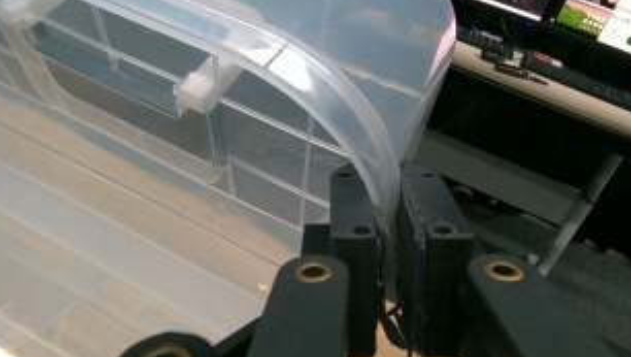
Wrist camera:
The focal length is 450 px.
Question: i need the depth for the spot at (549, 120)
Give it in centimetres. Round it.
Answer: 94 cm.

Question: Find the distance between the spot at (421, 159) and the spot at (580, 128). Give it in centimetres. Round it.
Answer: 76 cm.

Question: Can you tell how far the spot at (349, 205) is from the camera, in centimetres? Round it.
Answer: 9 cm.

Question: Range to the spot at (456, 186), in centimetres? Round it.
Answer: 208 cm.

